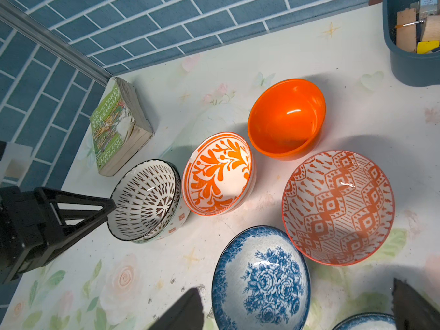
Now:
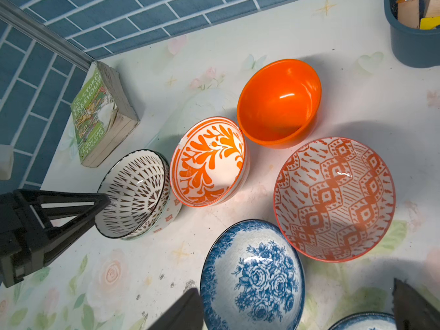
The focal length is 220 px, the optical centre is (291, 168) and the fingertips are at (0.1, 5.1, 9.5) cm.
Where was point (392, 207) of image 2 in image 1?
[392, 215]
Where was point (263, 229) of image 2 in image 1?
[272, 235]
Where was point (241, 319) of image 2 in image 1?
[250, 321]
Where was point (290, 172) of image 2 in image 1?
[297, 182]
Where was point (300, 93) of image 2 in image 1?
[305, 109]
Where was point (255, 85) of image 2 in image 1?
[264, 101]
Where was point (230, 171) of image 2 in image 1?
[237, 182]
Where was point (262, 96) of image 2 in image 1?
[270, 112]
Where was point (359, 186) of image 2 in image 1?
[361, 196]
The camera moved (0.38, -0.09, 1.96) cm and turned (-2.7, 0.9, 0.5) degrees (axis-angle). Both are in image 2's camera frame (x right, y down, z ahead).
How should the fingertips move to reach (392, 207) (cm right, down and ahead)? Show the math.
Same point in image 1: (392, 215)
Lens distortion: small
Corrected for the turn = (392, 215) rotated by (2.7, -0.9, -0.5) degrees = (387, 203)
Disparity in x = 387 - 392 = -5 px, too small to triangulate
Estimated depth ~ 19.7 cm
Right of the camera ~ 9.1 cm
Down from the camera ~ 3.2 cm
Offset = (right, down, depth) - fingertips = (9.1, 3.2, 19.7) - (0.1, 5.1, 9.5) = (9.0, -1.9, 10.2) cm
Is that point where the fingertips would close? no
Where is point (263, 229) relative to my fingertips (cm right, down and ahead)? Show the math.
Same point in image 1: (272, 235)
Lens distortion: small
Corrected for the turn = (272, 235) rotated by (2.7, -0.9, -0.5) degrees = (269, 224)
Disparity in x = 269 - 263 = 6 px, too small to triangulate
Estimated depth ~ 24.3 cm
Right of the camera ~ -3.1 cm
Down from the camera ~ 6.2 cm
Offset = (right, down, depth) - fingertips = (-3.1, 6.2, 24.3) - (0.1, 5.1, 9.5) = (-3.2, 1.1, 14.8) cm
Is that point where the fingertips would close? no
